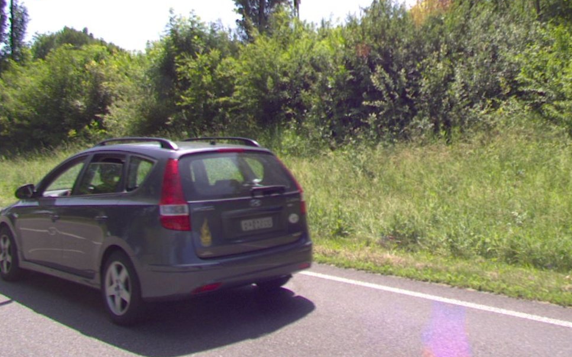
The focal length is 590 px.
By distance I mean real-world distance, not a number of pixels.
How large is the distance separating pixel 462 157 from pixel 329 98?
17.6 ft

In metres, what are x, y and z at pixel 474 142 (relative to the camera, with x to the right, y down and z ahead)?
(3.96, -0.72, 11.99)

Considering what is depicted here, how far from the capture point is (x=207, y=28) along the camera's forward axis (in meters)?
26.3

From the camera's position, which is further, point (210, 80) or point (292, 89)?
point (210, 80)

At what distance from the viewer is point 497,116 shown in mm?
13615

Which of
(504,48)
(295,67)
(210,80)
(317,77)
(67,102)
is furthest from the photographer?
(67,102)

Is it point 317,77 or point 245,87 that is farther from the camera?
point 245,87

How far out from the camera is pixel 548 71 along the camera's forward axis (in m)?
13.9

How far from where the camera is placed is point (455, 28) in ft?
57.3

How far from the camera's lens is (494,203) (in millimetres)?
9871

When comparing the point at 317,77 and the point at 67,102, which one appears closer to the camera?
the point at 317,77

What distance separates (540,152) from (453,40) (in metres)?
6.76

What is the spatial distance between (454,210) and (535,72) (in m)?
6.66

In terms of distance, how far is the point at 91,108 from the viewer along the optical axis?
29.7m

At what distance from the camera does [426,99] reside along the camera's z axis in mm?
15436

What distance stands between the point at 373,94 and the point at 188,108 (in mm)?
9408

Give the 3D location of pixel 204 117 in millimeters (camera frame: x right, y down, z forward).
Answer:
(-2947, -2245, 22551)

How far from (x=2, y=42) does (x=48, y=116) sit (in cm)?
2131

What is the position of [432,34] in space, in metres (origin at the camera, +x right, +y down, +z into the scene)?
(4.07, -3.88, 15.82)

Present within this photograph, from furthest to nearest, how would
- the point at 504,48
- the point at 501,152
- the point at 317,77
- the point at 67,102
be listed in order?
the point at 67,102, the point at 317,77, the point at 504,48, the point at 501,152

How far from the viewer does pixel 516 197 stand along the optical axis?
994cm

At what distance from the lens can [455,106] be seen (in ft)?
46.7

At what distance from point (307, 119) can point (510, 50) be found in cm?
664
